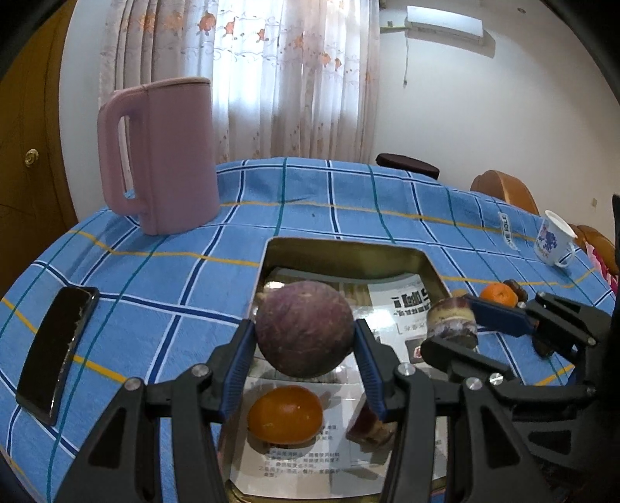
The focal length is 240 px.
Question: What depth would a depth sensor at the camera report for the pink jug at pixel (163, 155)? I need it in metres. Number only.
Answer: 0.236

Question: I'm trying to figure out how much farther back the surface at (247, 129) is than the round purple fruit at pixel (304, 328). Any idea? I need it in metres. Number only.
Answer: 0.945

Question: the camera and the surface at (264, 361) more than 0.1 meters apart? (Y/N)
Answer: Y

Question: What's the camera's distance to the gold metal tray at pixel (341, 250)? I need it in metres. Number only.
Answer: 0.217

